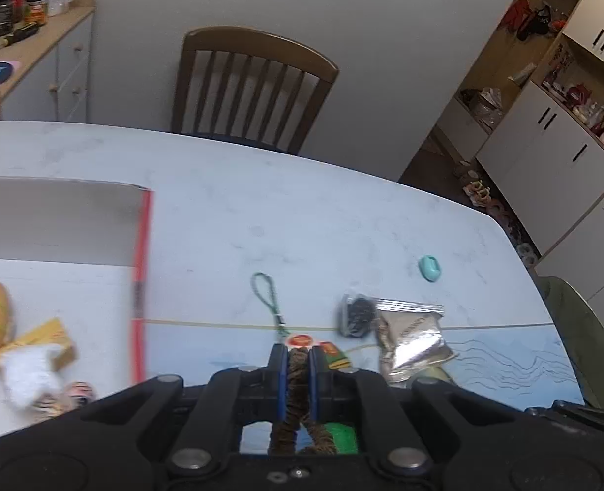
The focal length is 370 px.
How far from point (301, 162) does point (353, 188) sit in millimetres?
94

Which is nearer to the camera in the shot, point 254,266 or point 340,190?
point 254,266

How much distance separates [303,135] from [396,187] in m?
0.57

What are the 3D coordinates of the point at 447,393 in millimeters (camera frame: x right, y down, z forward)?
(39, 39, 87)

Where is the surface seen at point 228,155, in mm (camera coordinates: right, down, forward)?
(-107, -134, 523)

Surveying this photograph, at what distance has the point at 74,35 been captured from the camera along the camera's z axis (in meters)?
0.68

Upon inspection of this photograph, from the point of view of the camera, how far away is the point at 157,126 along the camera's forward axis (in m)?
1.15

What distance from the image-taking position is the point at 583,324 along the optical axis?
1.958ft

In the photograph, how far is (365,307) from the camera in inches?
15.57

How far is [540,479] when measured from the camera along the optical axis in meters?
0.04

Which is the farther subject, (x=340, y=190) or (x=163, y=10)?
(x=163, y=10)

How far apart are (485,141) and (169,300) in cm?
274.9

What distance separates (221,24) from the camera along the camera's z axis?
0.93 meters

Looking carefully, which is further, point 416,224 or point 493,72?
point 493,72

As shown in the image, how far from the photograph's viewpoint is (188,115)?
1046 mm

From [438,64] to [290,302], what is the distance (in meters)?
1.16

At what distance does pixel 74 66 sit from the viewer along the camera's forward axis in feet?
2.47

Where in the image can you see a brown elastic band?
(296, 389)
